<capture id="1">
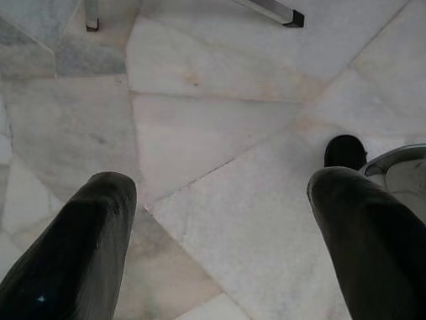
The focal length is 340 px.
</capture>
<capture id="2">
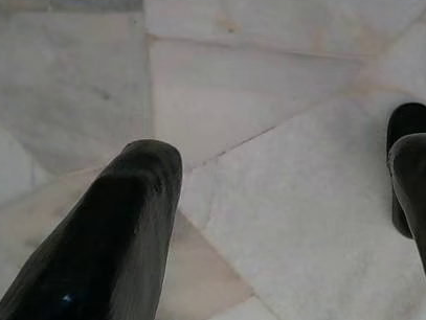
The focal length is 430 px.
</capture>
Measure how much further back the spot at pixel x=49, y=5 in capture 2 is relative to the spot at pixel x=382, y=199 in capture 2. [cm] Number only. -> 10.9
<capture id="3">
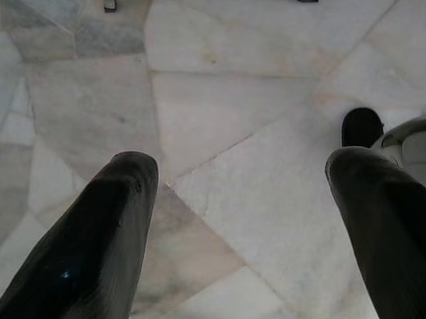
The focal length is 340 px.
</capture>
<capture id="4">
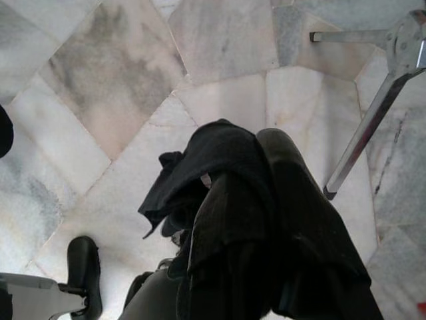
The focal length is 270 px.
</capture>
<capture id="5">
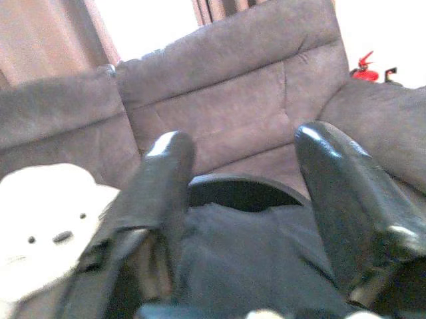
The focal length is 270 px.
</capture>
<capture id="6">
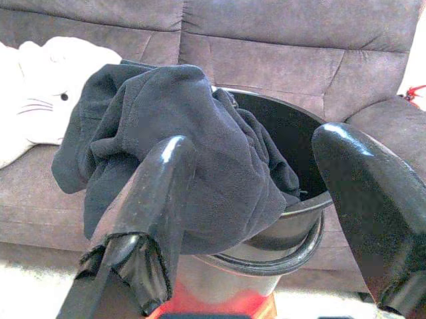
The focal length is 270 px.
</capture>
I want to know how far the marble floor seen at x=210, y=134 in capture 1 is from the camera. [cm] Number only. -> 65.7
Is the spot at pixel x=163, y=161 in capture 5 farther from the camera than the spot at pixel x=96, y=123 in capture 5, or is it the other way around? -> spot at pixel x=96, y=123 in capture 5
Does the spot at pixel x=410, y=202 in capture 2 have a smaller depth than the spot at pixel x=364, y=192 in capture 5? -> no
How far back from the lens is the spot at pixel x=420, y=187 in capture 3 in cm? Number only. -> 7.1
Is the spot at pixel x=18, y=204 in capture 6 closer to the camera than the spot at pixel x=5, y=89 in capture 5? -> yes
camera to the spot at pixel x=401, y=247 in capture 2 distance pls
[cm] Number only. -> 60.2
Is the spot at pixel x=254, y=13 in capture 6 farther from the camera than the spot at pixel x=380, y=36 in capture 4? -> yes
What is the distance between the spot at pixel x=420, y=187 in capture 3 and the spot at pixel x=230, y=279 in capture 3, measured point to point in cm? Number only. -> 67.1
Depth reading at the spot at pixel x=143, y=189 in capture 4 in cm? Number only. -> 64.4
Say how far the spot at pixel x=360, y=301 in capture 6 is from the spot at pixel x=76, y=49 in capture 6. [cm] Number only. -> 122.0
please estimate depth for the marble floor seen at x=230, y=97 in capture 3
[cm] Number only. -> 64.5
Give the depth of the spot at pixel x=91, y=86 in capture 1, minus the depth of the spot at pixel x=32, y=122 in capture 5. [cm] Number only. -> -24.9
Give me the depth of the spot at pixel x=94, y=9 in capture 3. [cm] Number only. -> 69.3
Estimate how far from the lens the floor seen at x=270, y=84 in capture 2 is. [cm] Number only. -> 62.8
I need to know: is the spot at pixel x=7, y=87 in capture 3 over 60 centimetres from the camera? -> yes
